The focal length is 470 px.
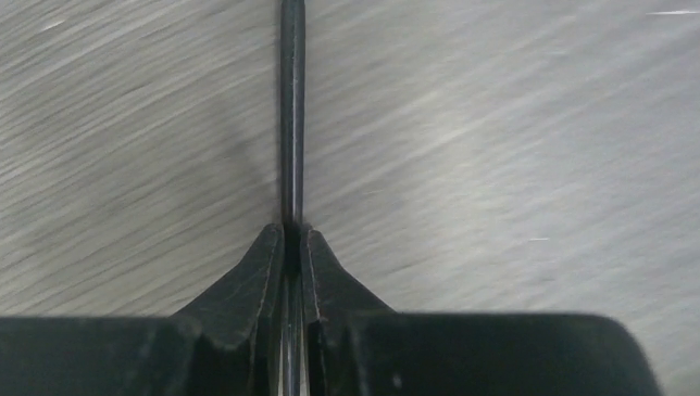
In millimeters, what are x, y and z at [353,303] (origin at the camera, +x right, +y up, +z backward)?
(0, -19, -87)

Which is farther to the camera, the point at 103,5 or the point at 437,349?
the point at 103,5

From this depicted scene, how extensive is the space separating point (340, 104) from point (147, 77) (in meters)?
0.06

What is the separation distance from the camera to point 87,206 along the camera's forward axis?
142 millimetres

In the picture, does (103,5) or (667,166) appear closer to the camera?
(103,5)

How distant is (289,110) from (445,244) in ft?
0.21

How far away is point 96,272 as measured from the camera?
0.14m

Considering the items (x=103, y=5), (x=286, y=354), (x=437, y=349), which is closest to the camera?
(x=437, y=349)

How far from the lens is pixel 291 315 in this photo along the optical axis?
6.05 inches

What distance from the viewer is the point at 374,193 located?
150 millimetres

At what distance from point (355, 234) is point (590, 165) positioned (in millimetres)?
77

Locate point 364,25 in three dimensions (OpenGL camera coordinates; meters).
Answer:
(0.004, 0.052, -0.142)

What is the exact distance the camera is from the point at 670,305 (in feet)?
0.55

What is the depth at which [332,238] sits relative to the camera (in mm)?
151

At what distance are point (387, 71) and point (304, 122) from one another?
3.0cm

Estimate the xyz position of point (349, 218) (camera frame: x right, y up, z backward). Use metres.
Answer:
(-0.001, -0.006, -0.151)

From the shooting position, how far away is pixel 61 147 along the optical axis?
13.8cm

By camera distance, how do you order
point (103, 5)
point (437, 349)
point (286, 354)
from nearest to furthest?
point (437, 349) < point (103, 5) < point (286, 354)

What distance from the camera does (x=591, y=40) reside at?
0.491 ft

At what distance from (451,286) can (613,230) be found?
55mm

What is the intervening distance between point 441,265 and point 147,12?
121 millimetres

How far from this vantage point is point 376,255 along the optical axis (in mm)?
154

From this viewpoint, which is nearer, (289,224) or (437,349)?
(437,349)
